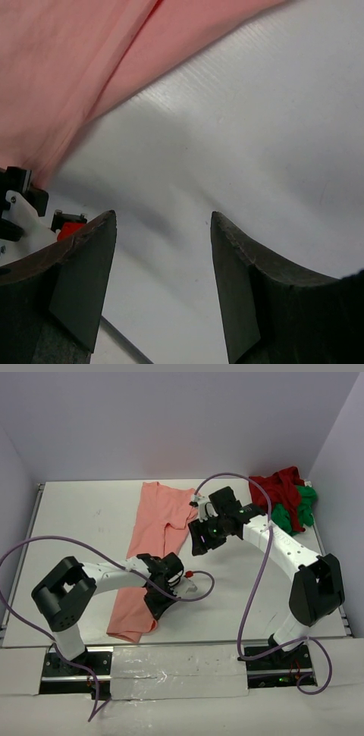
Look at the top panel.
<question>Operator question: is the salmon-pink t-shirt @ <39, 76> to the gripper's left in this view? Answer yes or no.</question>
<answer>Yes</answer>
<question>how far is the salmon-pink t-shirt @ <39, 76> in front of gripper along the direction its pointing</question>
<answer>Still 19.2 centimeters.</answer>
